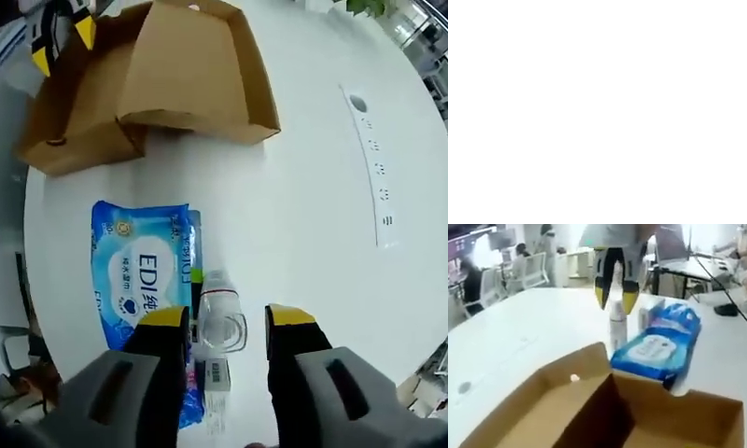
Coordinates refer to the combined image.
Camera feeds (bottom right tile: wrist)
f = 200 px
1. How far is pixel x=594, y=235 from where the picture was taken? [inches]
~10.1 inches
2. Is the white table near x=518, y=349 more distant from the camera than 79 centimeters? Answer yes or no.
No
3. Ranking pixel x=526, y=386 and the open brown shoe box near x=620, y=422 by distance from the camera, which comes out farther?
Pixel x=526, y=386
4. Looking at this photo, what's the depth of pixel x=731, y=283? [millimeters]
~1648 millimeters
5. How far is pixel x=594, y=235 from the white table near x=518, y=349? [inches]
~14.0 inches
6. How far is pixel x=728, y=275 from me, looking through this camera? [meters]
~1.708 meters
